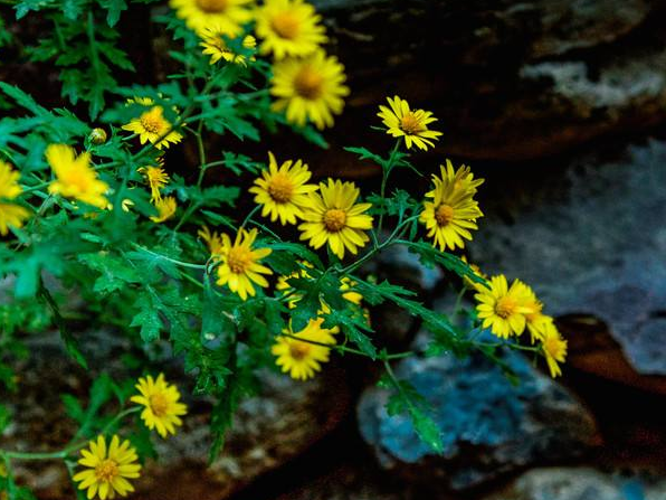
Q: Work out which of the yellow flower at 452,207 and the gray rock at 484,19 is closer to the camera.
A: the yellow flower
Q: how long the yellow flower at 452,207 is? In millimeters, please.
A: around 30 millimeters
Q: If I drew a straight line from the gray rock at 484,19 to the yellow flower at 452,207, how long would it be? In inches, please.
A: around 8.0 inches
